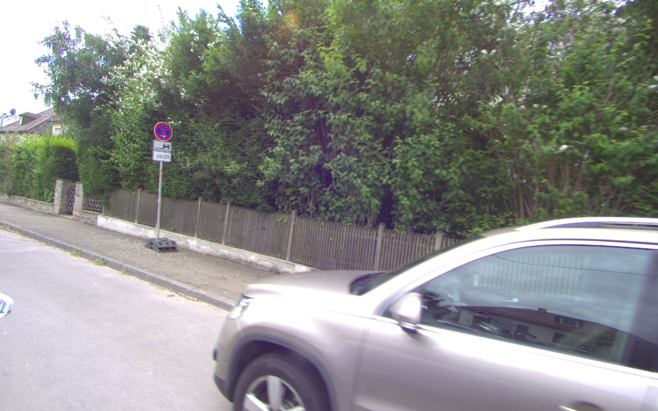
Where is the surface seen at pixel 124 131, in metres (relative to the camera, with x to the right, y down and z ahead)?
(-5.69, -2.22, 9.36)

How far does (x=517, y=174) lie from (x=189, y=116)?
23.6 ft

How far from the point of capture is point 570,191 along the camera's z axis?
4.47 m

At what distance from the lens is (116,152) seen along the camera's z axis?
32.4ft

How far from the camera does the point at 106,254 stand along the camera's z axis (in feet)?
22.7

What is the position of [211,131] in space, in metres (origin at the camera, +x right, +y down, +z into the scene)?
(-2.70, -1.82, 7.66)

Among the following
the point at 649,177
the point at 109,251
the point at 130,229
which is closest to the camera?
the point at 649,177

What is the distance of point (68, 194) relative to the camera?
1212 cm

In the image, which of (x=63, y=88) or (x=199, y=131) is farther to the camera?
(x=63, y=88)

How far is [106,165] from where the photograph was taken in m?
9.95

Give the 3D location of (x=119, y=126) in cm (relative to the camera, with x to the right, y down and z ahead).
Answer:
(-604, -243, 970)

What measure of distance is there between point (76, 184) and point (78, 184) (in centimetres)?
217

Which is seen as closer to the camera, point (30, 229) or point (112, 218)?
point (30, 229)

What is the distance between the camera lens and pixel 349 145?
575 cm

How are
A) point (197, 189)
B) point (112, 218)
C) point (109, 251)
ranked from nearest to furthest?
point (109, 251) → point (197, 189) → point (112, 218)

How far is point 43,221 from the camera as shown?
10574mm

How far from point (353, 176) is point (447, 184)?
1.49 metres

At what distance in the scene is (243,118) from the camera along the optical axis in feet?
25.3

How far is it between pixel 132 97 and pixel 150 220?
3218mm

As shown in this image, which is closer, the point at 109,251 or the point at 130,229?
the point at 109,251

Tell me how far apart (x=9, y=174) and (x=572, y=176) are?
64.9ft

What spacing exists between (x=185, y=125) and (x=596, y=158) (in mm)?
8025

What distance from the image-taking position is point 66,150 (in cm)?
1240
